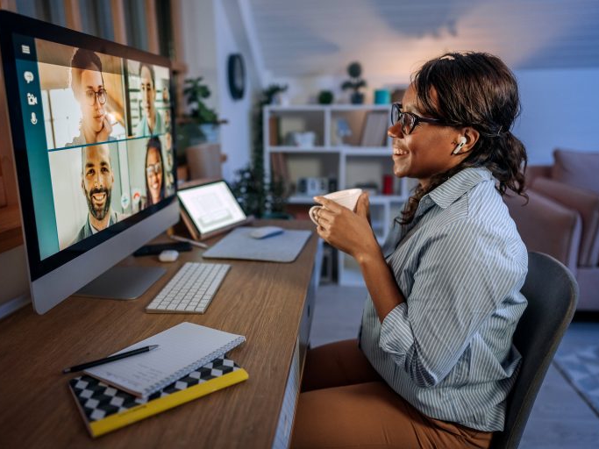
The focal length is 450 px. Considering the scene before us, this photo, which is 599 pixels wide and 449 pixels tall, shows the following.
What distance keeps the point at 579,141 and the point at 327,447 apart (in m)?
3.57

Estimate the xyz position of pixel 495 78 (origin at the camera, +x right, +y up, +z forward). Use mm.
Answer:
(398, 295, 918)

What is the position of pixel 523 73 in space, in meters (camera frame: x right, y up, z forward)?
(1.69, 1.15, 3.44)

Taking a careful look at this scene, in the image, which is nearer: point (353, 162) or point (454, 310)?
point (454, 310)

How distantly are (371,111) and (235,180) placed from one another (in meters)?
1.12

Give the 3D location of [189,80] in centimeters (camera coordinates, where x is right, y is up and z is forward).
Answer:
(-56, 73, 230)

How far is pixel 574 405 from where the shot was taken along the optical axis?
182cm

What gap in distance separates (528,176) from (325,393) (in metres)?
2.87

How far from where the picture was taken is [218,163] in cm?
214

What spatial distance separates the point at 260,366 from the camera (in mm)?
747

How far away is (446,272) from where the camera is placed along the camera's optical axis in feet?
2.58

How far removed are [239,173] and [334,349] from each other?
1539mm

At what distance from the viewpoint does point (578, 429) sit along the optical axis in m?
1.69

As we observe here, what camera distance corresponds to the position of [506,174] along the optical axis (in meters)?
1.01

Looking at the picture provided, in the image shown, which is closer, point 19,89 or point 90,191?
point 19,89

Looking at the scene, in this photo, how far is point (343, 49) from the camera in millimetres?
3338

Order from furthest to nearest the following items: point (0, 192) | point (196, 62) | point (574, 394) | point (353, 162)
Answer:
point (353, 162)
point (196, 62)
point (574, 394)
point (0, 192)

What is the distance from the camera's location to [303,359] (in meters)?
1.03

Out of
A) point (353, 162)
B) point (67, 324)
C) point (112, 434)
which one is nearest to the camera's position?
point (112, 434)

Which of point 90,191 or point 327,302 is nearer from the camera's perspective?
point 90,191

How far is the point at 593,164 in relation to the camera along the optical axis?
293 centimetres

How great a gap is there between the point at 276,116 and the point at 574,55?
222 cm

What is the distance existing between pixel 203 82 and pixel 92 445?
90.0 inches
